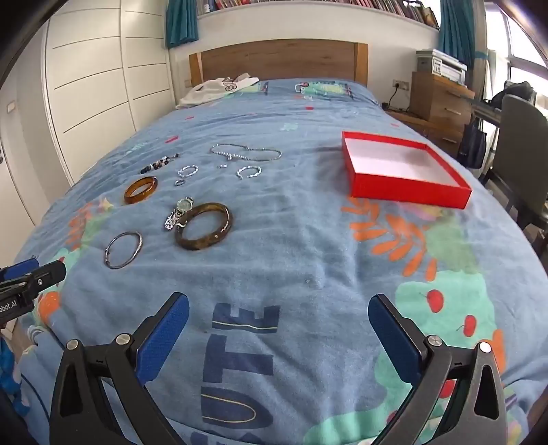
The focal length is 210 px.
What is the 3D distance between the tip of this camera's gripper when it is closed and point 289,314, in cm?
5.1

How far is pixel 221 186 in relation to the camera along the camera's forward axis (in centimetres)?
31.1

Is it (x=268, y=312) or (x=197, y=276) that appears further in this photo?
(x=197, y=276)

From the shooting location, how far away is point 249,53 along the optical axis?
130.9cm

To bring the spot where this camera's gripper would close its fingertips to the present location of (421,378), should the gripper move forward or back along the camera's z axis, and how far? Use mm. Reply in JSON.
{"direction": "back", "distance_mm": 85}

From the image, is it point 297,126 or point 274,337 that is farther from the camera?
point 297,126

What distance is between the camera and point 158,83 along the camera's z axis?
4.389ft

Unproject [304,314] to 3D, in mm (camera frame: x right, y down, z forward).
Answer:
(22, 67, 167)

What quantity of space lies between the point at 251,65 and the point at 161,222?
5.953 feet

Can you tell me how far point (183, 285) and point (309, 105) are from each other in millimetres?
928

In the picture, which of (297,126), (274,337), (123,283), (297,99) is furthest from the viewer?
(297,99)

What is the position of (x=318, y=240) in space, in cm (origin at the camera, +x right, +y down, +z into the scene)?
(4.2, 0.8, 22.1)

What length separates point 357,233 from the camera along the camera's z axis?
0.226 metres

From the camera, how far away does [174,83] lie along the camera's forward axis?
5.090ft

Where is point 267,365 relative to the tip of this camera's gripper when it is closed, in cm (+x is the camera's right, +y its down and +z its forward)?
(-1.0, 6.6, 1.2)

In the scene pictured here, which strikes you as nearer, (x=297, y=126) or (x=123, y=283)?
(x=123, y=283)

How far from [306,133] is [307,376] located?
0.513 meters

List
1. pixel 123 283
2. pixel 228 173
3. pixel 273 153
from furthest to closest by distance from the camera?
pixel 273 153 > pixel 228 173 > pixel 123 283

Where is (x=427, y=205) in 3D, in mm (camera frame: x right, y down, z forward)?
(220, -42, 254)

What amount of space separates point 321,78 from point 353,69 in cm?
39.5

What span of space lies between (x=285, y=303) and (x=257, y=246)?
72mm

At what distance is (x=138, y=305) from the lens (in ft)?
0.570

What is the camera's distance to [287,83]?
1200 mm

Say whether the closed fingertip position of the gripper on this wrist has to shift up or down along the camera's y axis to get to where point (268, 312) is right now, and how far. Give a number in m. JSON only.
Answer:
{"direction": "down", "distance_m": 0.031}

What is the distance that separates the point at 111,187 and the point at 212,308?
0.428m

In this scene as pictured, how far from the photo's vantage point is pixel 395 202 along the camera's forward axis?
262mm

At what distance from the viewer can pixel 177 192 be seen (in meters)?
0.318
